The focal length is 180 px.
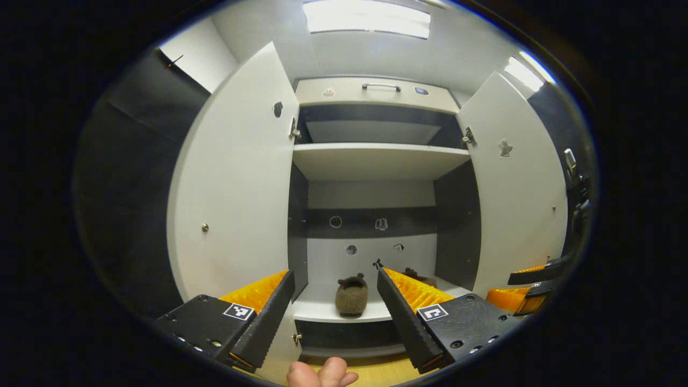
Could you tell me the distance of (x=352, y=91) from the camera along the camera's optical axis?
1.352ft

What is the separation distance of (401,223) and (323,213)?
0.285m

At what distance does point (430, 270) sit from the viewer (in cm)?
53.7

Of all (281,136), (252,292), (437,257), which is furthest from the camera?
(437,257)

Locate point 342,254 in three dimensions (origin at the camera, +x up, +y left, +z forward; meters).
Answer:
(-0.233, 0.004, 0.563)

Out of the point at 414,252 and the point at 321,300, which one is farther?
the point at 414,252

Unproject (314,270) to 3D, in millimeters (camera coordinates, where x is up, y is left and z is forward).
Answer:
(-299, 102, 545)

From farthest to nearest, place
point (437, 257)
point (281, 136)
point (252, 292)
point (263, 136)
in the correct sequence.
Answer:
point (437, 257) → point (281, 136) → point (263, 136) → point (252, 292)

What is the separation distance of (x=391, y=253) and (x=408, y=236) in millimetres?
97

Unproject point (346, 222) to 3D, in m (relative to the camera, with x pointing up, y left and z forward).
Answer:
(-0.108, -0.013, 0.598)

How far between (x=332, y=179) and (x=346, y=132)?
7.78 inches

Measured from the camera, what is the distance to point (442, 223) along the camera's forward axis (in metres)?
0.562

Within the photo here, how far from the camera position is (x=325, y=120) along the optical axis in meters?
0.483

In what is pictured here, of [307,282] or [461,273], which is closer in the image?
[461,273]

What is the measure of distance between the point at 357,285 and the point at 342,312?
0.378 ft

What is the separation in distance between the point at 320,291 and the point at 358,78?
0.813m

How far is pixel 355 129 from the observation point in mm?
543

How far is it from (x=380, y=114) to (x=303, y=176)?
1.091ft

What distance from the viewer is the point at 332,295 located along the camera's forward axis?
1.503ft

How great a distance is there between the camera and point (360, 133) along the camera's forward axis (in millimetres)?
570

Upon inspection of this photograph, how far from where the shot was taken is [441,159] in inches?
17.03

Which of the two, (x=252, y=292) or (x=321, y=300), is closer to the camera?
(x=252, y=292)

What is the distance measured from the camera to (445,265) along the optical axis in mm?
493
